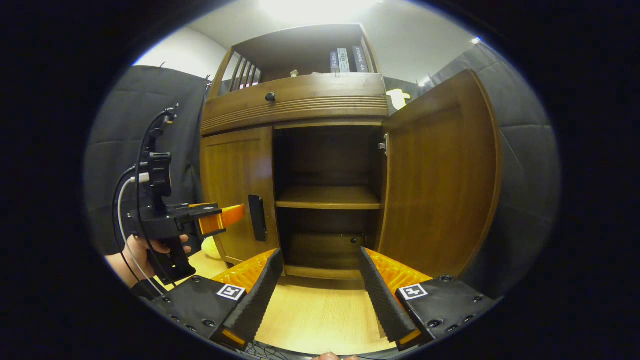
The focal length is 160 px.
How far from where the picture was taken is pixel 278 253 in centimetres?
14.0

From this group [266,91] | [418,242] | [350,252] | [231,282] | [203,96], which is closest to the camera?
[231,282]

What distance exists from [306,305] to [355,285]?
209 mm

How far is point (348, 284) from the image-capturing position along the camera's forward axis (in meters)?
0.495

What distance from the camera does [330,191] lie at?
51.1cm

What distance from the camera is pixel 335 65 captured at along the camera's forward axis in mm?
432

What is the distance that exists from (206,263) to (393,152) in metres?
0.883

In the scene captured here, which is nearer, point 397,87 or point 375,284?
point 375,284

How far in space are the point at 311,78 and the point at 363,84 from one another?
133 millimetres

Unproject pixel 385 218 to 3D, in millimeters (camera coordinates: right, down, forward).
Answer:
(149, 90, 343)

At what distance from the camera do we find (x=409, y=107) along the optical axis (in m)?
0.197

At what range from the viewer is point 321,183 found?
70.2 centimetres

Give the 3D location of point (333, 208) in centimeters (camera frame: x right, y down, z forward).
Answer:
(3.0, 6.8, 38.3)

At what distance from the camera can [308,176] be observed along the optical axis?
27.68 inches

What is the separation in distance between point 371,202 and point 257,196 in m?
0.281

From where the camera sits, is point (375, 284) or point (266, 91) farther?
point (266, 91)

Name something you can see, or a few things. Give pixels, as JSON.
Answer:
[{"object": "desk", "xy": [320, 309]}]

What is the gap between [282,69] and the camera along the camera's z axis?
2.055 ft
